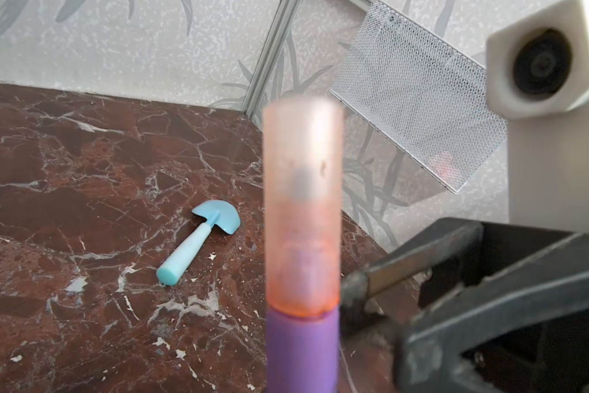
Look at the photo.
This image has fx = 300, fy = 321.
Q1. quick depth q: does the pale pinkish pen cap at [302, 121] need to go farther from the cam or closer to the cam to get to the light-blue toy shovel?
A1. farther

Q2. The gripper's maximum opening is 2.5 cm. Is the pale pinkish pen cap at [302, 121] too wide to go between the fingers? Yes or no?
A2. No.

